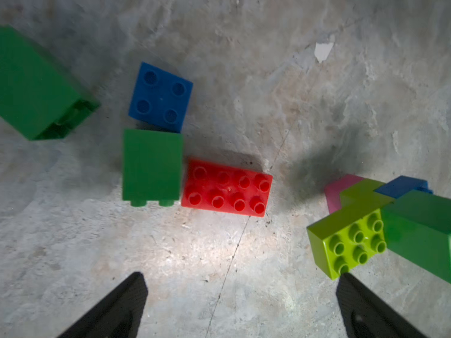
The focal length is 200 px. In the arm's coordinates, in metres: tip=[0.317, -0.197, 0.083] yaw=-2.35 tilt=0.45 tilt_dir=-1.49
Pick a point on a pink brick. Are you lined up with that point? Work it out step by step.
Pink brick: at (334, 188)
Going straight down, the gripper lands at: (214, 217)
Error right in the image: about 0.110 m
Error up in the image: about 0.016 m
Image right, in the arm's axes = (cos(yaw), sin(yaw)) = (cos(-2.35), sin(-2.35)) = (-0.703, -0.711)
Image up, in the arm's axes = (-sin(yaw), cos(yaw)) = (0.711, -0.703)
Move = error right * image right + error up * image up = 0.110 * (-0.703, -0.711) + 0.016 * (0.711, -0.703) = (-0.066, -0.089) m
Target = tip + move = (0.317, -0.197) + (-0.066, -0.089) = (0.251, -0.286) m
Length of the move = sqrt((-0.066)^2 + (-0.089)^2) = 0.111 m
Lined up (within 0.02 m)? 0.111 >= 0.02, so no
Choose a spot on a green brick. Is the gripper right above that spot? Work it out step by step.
Green brick: at (438, 231)
Going straight down, the gripper lands at: (214, 217)
Error right in the image: about 0.110 m
Error up in the image: about 0.012 m (as if seen from straight overhead; perspective puts the point's pixel below the landing spot)
Image right, in the arm's axes = (cos(yaw), sin(yaw)) = (cos(-2.35), sin(-2.35)) = (-0.703, -0.711)
Image up, in the arm's axes = (-sin(yaw), cos(yaw)) = (0.711, -0.703)
Move = error right * image right + error up * image up = 0.110 * (-0.703, -0.711) + 0.012 * (0.711, -0.703) = (-0.069, -0.087) m
Target = tip + move = (0.317, -0.197) + (-0.069, -0.087) = (0.248, -0.284) m
Length of the move = sqrt((-0.069)^2 + (-0.087)^2) = 0.111 m
Lined up (within 0.02 m)? 0.111 >= 0.02, so no
